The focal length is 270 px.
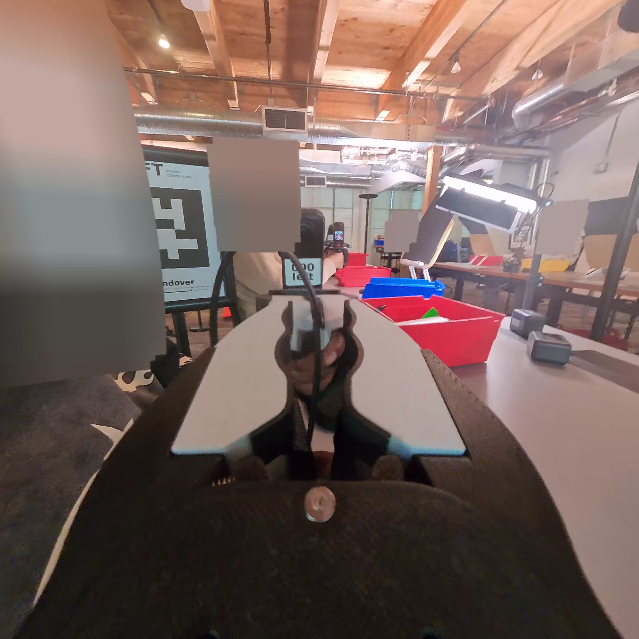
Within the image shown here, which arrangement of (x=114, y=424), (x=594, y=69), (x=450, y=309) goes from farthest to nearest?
(x=594, y=69) → (x=450, y=309) → (x=114, y=424)

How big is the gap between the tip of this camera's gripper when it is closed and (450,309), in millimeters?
596

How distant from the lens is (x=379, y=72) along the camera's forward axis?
396.8cm

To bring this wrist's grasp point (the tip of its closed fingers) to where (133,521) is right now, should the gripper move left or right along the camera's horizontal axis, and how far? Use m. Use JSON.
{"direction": "left", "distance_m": 0.035}

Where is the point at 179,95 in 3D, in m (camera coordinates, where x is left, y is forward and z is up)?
(2.131, 4.092, 3.426)

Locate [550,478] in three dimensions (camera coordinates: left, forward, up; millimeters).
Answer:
(-247, 287, -169)

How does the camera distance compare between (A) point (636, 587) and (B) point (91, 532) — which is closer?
(B) point (91, 532)

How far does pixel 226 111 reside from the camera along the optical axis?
3885 mm

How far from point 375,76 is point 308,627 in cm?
552.8

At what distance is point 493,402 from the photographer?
42.0 cm

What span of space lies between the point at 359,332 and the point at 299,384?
16.0 centimetres

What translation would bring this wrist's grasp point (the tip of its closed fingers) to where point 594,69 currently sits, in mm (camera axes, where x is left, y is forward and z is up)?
(-2744, 2526, 2483)

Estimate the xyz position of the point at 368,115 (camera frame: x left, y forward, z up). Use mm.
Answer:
(-846, 4589, 3495)

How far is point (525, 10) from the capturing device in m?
2.926

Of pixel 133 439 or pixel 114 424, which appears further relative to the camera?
pixel 114 424

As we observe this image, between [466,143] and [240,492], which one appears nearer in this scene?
[240,492]

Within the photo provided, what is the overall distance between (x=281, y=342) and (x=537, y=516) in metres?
0.078

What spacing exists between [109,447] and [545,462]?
441mm

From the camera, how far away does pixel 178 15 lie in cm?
300.0

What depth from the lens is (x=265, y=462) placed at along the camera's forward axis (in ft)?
0.239

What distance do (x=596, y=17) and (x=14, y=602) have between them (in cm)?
468.7

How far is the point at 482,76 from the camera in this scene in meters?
3.831

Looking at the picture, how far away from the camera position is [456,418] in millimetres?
71

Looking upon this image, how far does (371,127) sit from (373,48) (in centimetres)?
94.0

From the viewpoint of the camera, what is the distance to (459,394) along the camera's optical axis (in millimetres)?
77

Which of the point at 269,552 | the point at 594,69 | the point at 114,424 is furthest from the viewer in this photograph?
the point at 594,69

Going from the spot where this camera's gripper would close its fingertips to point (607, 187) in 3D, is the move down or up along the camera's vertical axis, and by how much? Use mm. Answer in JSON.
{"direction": "up", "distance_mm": 1919}
